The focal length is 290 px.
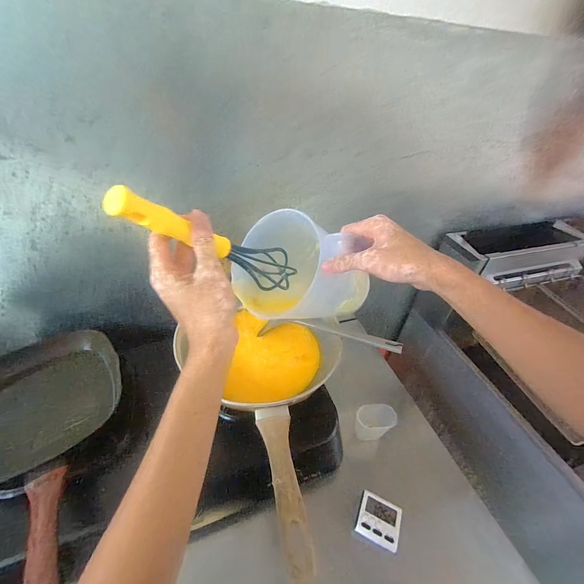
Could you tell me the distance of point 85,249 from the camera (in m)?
0.51

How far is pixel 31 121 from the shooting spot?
37.7cm

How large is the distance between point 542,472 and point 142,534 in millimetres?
761

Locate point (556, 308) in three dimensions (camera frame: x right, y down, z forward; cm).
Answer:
(67.0, 4.1, 72.5)

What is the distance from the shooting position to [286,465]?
1.231 ft

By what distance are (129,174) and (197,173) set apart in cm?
10.2

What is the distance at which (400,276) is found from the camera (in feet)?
0.97

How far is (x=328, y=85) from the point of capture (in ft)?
1.53

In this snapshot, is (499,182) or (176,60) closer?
(176,60)

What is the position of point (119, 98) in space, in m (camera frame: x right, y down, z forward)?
(-0.234, -0.263, 0.390)

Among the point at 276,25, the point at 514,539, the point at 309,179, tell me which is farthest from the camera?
the point at 514,539

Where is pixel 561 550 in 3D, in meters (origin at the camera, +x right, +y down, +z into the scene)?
(0.532, 0.510, 0.564)

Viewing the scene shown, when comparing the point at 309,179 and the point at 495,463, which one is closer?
the point at 309,179

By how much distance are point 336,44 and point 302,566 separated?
2.212ft

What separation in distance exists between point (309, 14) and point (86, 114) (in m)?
0.34

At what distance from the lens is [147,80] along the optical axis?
38.7cm

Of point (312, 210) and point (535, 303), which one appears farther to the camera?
point (535, 303)

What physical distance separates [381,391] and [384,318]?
312 mm

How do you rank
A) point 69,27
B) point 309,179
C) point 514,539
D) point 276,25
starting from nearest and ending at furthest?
1. point 69,27
2. point 276,25
3. point 309,179
4. point 514,539

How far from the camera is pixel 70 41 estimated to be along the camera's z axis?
0.34 metres

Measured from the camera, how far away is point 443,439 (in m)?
0.85

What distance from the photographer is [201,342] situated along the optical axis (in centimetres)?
24.4

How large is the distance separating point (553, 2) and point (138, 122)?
0.72m
